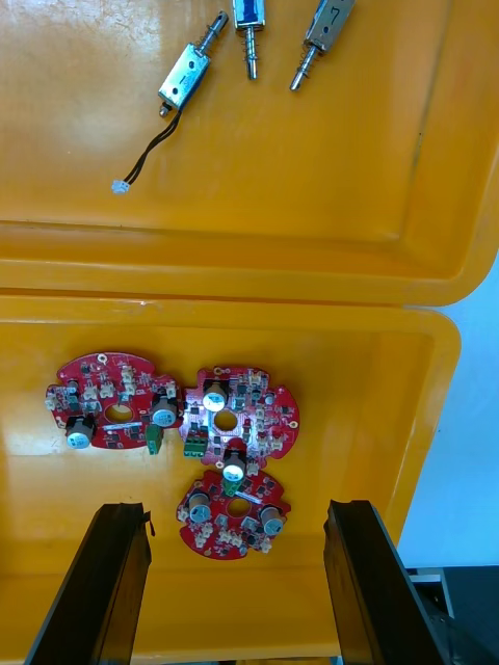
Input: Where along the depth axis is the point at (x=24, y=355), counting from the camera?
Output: 27.7 cm
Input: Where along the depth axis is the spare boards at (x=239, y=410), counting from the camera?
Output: 29.7 cm
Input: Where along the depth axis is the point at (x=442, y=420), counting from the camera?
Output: 32.9 cm
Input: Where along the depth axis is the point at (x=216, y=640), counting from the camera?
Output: 32.0 cm
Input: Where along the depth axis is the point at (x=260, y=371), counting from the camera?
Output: 28.2 cm
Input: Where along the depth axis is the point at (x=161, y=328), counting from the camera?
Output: 27.5 cm
